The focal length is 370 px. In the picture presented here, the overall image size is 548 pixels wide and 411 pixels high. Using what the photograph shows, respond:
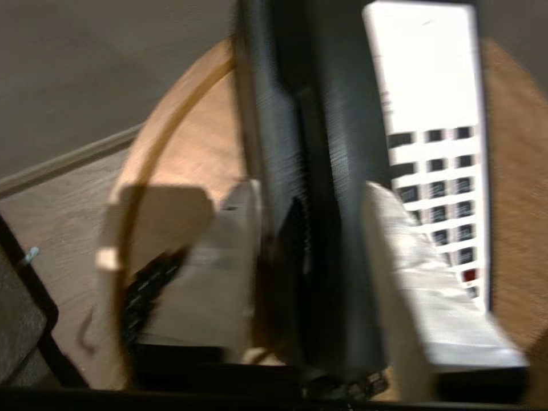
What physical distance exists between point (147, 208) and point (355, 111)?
0.433 feet

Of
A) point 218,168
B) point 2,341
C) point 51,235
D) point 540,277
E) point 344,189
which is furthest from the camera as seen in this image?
point 51,235

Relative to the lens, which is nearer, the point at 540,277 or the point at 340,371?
the point at 340,371

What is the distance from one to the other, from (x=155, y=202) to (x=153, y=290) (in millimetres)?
53

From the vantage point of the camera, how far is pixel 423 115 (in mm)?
215

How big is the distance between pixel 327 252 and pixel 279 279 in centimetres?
3.5

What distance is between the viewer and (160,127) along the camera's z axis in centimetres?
22.6

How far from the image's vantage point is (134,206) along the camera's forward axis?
0.219m

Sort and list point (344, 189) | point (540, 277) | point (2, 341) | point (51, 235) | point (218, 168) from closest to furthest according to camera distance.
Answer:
point (344, 189)
point (218, 168)
point (540, 277)
point (2, 341)
point (51, 235)

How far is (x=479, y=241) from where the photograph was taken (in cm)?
23.6

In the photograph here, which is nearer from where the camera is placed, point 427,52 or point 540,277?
point 427,52

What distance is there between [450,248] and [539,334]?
0.158 metres

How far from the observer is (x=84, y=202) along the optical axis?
30.36 inches

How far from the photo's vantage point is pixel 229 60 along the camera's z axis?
0.234 metres

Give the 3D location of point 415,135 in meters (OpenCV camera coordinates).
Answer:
(0.082, -0.041, 0.214)

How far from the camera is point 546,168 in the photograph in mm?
314

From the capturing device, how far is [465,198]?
0.757 feet

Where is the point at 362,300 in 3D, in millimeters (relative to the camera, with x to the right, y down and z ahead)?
(45, 48, 186)

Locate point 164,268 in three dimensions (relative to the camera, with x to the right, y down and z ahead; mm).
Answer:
(-62, 36, 209)

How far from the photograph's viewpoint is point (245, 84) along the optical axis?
0.690ft

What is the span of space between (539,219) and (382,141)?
0.214 m

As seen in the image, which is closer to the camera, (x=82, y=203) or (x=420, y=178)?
(x=420, y=178)

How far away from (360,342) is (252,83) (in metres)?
0.146
